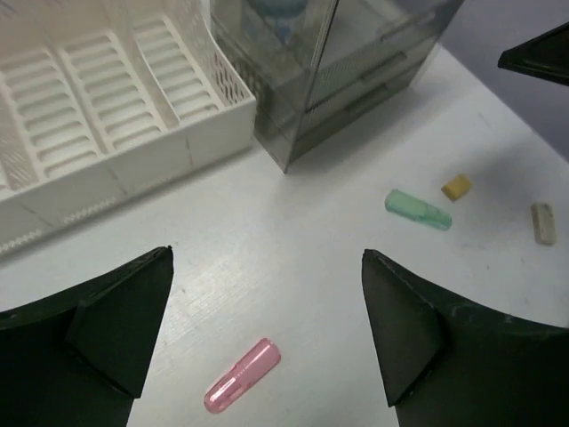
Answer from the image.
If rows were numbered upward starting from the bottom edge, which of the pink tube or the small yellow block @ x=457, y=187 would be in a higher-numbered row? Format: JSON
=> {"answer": "the small yellow block"}
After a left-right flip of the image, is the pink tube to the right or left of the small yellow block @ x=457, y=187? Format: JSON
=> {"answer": "right"}
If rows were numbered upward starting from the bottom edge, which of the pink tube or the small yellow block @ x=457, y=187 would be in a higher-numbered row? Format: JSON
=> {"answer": "the small yellow block"}
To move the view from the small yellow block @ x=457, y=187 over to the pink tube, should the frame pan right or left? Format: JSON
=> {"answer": "left"}
